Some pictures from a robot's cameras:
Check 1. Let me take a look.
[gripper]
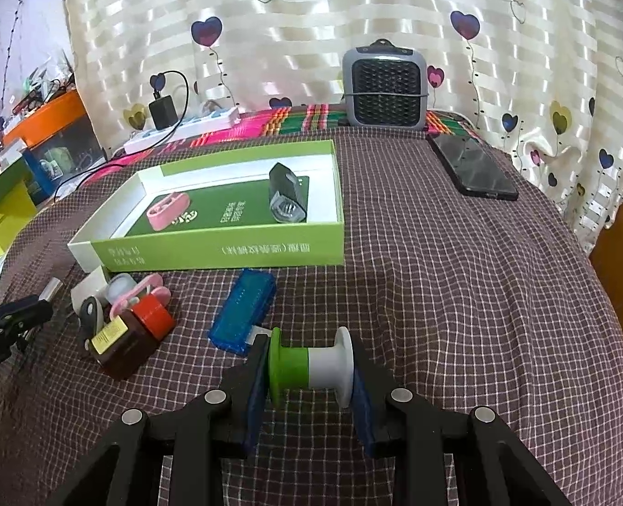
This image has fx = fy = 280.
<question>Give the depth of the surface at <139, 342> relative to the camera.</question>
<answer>0.14 m.</answer>
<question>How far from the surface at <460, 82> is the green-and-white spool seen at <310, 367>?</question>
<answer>0.59 m.</answer>
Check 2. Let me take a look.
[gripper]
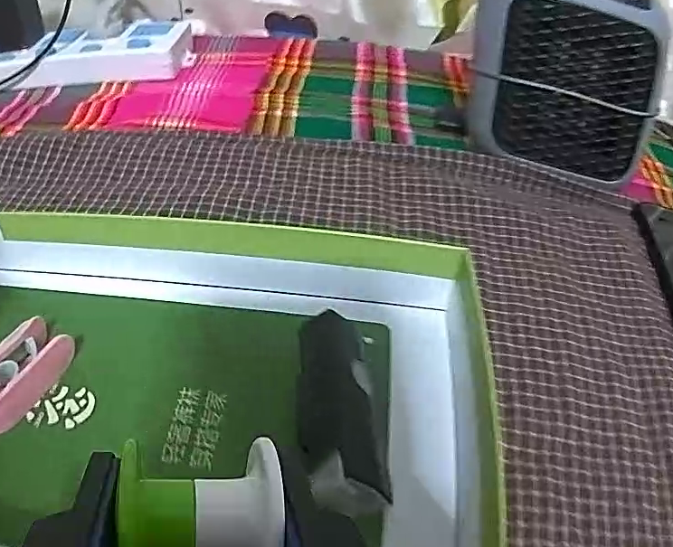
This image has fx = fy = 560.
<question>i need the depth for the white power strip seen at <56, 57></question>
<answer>0.38 m.</answer>
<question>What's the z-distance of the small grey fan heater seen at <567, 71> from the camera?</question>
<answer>0.28 m.</answer>
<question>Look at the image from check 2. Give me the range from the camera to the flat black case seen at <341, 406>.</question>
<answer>0.16 m.</answer>
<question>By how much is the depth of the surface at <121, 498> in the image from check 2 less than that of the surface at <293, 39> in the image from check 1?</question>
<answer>0.33 m.</answer>
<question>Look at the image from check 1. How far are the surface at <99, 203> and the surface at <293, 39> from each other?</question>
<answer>0.44 m.</answer>
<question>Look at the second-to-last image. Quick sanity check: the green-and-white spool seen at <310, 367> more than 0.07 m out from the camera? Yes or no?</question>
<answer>Yes.</answer>
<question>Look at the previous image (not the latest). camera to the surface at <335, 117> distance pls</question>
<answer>0.45 m.</answer>
